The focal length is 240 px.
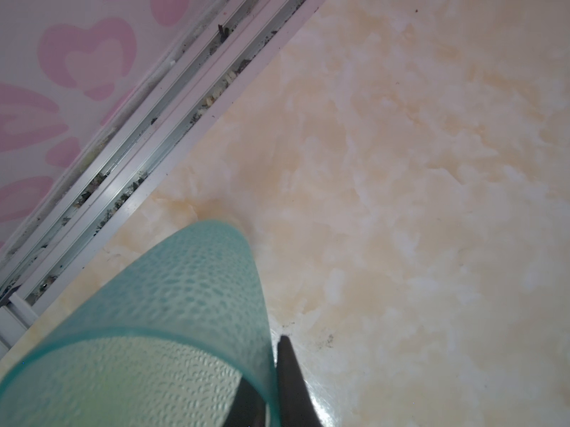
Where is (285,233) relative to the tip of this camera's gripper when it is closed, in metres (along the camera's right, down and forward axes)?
(0.007, -0.037, 0.080)

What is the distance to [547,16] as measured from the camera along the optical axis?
15.8 centimetres

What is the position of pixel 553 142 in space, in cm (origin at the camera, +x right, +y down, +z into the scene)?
(17.4, -4.3, 16.7)

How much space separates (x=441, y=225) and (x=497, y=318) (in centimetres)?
7.7

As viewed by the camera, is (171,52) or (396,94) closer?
(396,94)

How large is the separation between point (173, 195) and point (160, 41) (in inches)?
4.82

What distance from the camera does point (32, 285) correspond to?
0.200m

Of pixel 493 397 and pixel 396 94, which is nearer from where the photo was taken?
pixel 396 94

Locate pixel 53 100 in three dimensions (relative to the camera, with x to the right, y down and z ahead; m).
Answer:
(-0.162, -0.074, 0.156)

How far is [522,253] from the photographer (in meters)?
0.176

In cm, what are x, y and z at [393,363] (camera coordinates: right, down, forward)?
(8.1, 10.7, 18.7)

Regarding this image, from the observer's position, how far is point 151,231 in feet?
0.567

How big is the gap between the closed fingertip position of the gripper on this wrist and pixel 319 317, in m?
0.097

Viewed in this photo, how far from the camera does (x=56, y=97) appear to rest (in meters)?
0.156

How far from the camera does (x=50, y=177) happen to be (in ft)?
0.666

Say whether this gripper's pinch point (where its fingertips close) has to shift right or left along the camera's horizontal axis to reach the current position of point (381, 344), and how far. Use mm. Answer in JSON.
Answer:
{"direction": "right", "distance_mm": 79}

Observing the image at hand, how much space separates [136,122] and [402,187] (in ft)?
0.748

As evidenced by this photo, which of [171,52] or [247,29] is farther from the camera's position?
[171,52]

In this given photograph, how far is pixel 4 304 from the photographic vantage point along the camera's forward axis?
202 millimetres

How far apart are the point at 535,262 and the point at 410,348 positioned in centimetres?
10.2

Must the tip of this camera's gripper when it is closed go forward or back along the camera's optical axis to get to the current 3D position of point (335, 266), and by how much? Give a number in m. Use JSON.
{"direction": "forward", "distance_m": 0.084}

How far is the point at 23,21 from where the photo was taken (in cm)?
11.5

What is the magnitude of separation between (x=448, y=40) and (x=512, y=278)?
15.8 centimetres

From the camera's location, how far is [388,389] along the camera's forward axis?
0.190 metres

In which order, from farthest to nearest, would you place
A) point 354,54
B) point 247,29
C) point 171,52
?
point 171,52, point 247,29, point 354,54

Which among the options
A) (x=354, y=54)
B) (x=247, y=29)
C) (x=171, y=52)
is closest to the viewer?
(x=354, y=54)

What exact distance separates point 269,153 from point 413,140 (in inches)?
3.86
